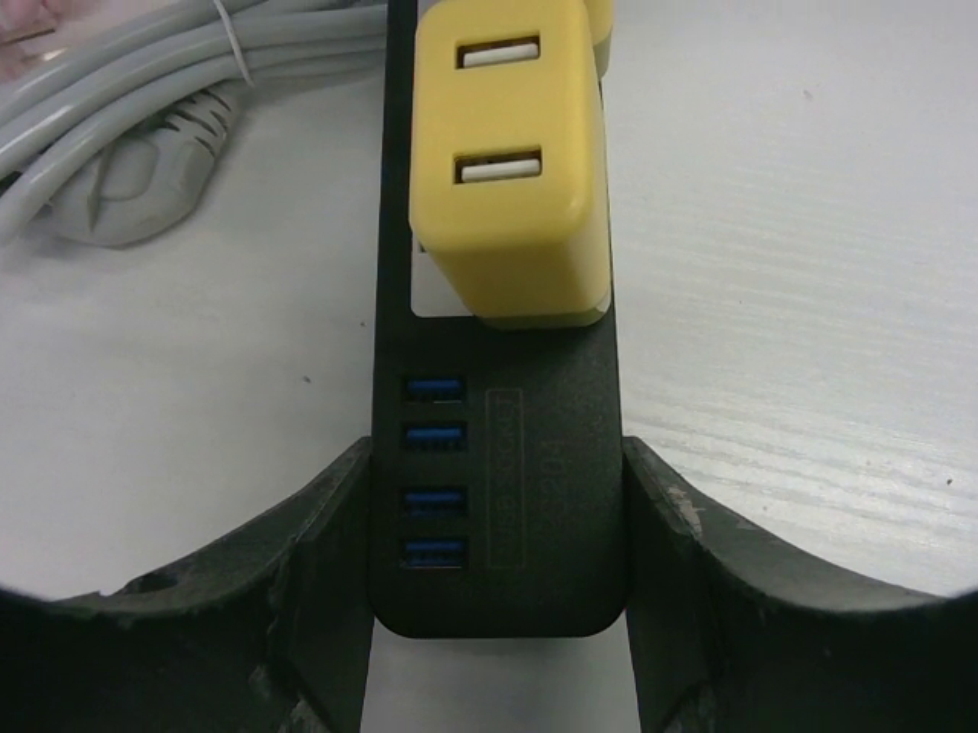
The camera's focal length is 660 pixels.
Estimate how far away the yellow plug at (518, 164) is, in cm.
9.2
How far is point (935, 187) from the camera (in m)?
0.178
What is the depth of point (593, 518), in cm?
12.1
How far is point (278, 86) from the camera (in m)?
0.205
